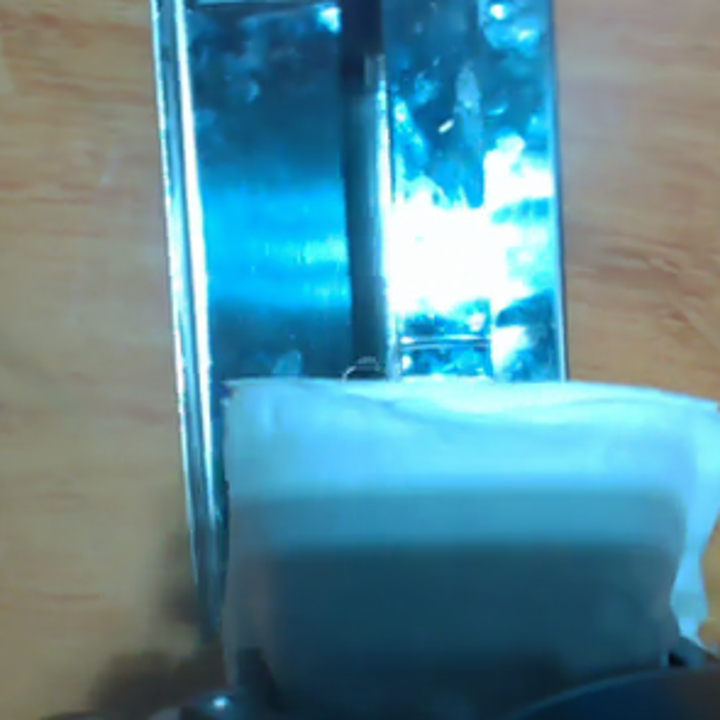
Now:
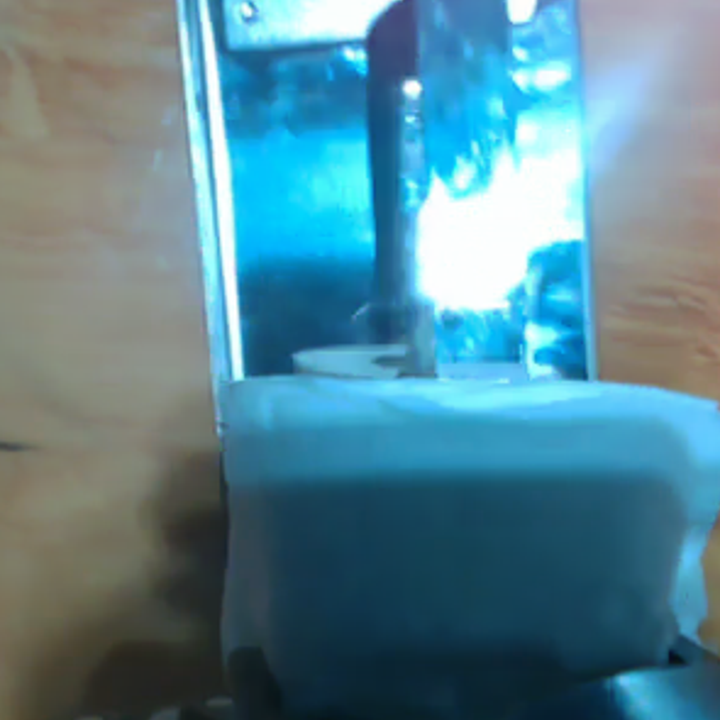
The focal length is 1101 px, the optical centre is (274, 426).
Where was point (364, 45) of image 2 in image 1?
[336, 1]
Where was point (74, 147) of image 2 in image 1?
[39, 100]
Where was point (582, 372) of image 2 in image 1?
[551, 344]
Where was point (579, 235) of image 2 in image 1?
[548, 194]
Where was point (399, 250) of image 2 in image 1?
[364, 206]
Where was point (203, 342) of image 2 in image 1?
[165, 299]
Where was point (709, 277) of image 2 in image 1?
[680, 240]
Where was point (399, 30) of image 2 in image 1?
out of view
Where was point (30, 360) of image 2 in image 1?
out of view
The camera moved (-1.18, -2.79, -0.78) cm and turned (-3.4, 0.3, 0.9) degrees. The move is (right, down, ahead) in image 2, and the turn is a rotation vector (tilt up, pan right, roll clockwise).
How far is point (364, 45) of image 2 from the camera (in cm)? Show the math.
In image 1: (336, 1)
Lens distortion: small
With the camera's turn undone = (336, 1) rotated by (3.4, -0.3, -0.9) degrees = (324, -77)
Shift in y = -77 - 45 = -122 px
Pixels from centre = -77 - 426 = -503 px
Depth = (focal length * move down - pixels from centre * move ahead) / shift = (1101 * (-2.79) - (-503) * (-0.78)) / (-122) = (-3071.79 - 392.34) / (-122) = -3464.13 / (-122) = 28.4 cm
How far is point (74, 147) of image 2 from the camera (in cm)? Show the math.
In image 1: (39, 100)
Lens distortion: small
With the camera's turn undone = (39, 100) rotated by (3.4, -0.3, -0.9) degrees = (23, 31)
Shift in y = 31 - 147 = -116 px
Pixels from centre = 31 - 426 = -395 px
Depth = (focal length * move down - pixels from centre * move ahead) / shift = (1101 * (-2.79) - (-395) * (-0.78)) / (-116) = (-3071.79 - 308.1) / (-116) = -3379.89 / (-116) = 29.1 cm
